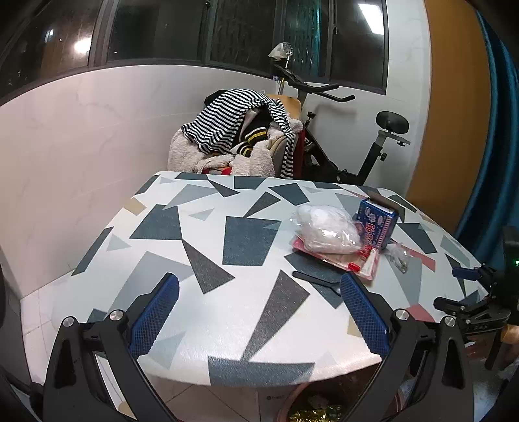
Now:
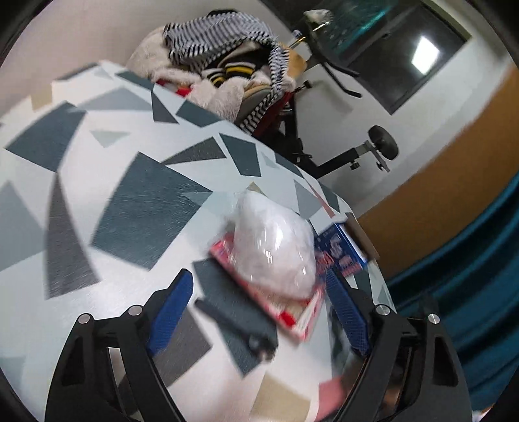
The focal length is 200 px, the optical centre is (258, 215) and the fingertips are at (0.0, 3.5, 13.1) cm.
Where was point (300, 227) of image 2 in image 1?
[334, 211]
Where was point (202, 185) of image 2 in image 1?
[273, 219]
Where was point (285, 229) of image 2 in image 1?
[323, 214]
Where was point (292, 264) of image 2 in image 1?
[336, 230]
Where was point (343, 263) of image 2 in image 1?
[380, 222]
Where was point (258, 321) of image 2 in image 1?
[336, 276]
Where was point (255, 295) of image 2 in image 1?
[328, 261]
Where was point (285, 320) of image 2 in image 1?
[352, 269]
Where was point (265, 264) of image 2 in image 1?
[320, 235]
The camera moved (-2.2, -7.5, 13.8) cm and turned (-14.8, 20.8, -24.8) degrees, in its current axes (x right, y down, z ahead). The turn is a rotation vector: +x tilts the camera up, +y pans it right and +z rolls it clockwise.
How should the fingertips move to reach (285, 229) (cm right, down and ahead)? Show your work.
In image 1: (323, 214)
Lens distortion: small
With the camera's turn undone = (323, 214) rotated by (14.8, -20.8, 24.8) degrees = (256, 175)
Disparity in y = 175 - 229 = -54 px
Pixels from centre = 175 - 215 = -40 px
Depth = (focal length × move down - pixels from centre × move ahead) / disparity = (200 × (-7.5) - (-40) × 13.8) / (-54) = (-1500 - (-552)) / (-54) = -948 / (-54) = 17.6 cm
Right of the camera = (x - centre x) × depth / focal length = (285 - 258) × 17.6 / 200 = 2.4 cm
Down from the camera = (y - centre y) × depth / focal length = (229 - 215) × 17.6 / 200 = 1.2 cm
Offset = (right, down, depth) - fingertips = (2.4, 1.2, 17.6) - (0.0, 3.5, 13.1) = (2.4, -2.3, 4.5) cm
Between the fingers? no
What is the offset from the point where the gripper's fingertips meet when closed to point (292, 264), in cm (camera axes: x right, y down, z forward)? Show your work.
In image 1: (336, 230)
Lens distortion: small
With the camera's turn undone = (336, 230) rotated by (14.8, -20.8, 24.8) degrees = (260, 194)
Disparity in y = 194 - 264 = -70 px
Pixels from centre = 194 - 215 = -21 px
Depth = (focal length × move down - pixels from centre × move ahead) / disparity = (200 × (-7.5) - (-21) × 13.8) / (-70) = (-1500 - (-289.8)) / (-70) = -1210.2 / (-70) = 17.3 cm
Right of the camera ≈ 3.1 cm
Down from the camera ≈ 4.3 cm
Offset = (right, down, depth) - fingertips = (3.1, 4.3, 17.3) - (0.0, 3.5, 13.1) = (3.1, 0.8, 4.2) cm
Between the fingers? no
